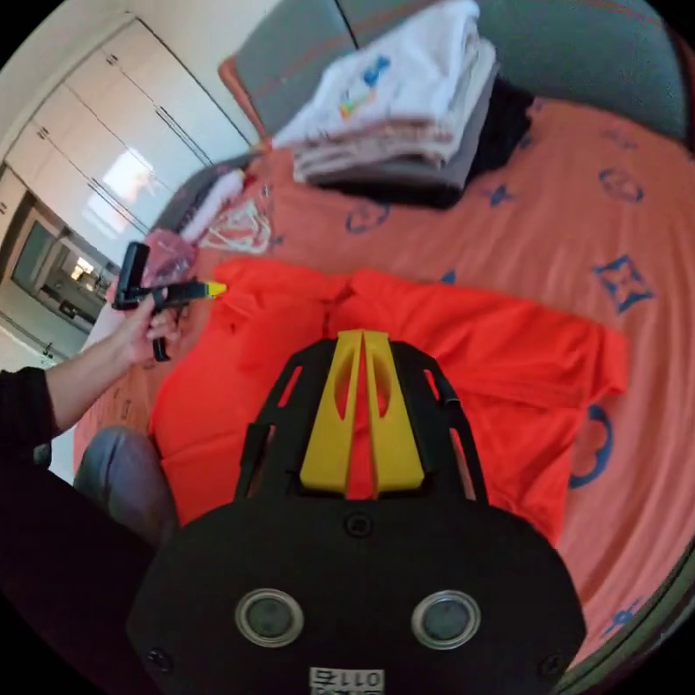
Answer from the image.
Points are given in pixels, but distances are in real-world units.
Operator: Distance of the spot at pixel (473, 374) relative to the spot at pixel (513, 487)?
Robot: 92 millimeters
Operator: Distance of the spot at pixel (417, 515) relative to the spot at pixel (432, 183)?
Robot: 350 millimeters
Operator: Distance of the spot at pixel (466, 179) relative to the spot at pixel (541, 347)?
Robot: 238 millimeters
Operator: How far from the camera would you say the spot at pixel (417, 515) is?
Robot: 47 millimeters
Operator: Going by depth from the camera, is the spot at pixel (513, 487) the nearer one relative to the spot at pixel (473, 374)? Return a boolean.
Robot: true
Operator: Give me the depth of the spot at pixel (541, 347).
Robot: 159 millimeters
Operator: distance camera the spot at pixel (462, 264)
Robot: 238 millimeters
